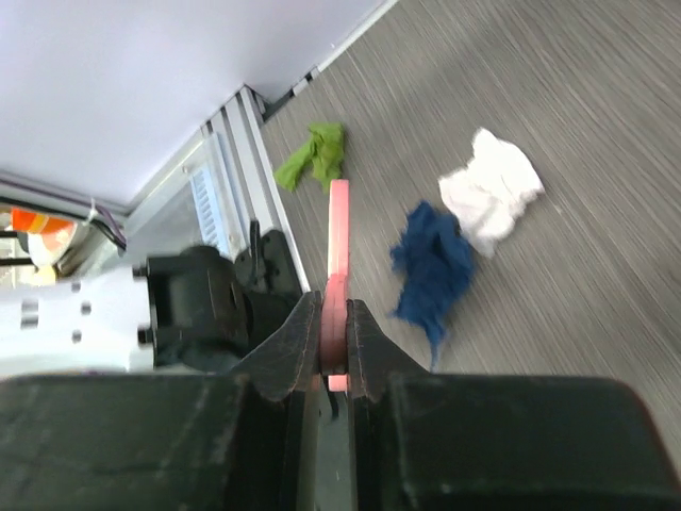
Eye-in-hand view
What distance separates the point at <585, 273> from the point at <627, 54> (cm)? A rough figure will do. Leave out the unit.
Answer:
15
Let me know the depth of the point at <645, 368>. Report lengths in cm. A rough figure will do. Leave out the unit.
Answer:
24
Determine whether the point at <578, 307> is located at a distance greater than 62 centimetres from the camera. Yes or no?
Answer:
No
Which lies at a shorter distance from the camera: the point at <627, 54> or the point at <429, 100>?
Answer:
point at <627, 54>
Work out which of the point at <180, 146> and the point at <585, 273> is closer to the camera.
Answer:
point at <585, 273>
